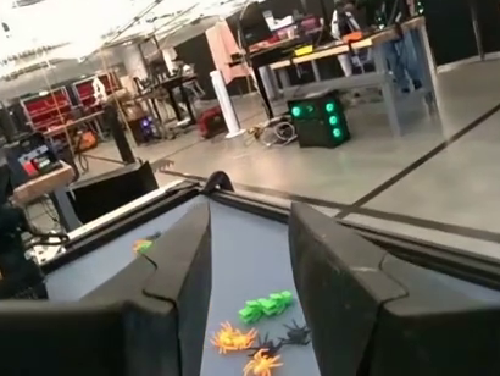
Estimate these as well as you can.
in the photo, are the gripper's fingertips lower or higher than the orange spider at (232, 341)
higher
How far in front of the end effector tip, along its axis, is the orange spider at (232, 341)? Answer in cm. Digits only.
19.3
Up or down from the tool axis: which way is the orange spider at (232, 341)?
down
